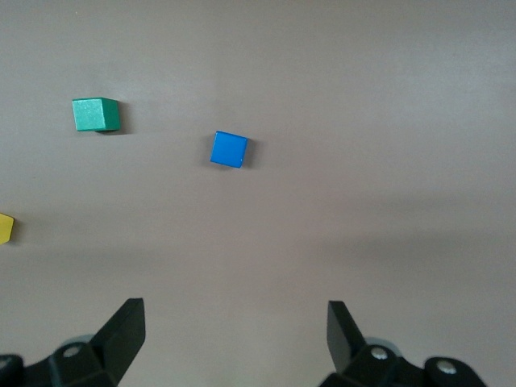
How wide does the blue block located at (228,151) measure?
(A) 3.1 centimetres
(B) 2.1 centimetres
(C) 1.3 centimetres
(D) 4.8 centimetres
D
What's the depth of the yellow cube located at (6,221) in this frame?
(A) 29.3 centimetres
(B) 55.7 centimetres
B
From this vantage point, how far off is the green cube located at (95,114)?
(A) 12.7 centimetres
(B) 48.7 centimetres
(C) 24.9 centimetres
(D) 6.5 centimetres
B
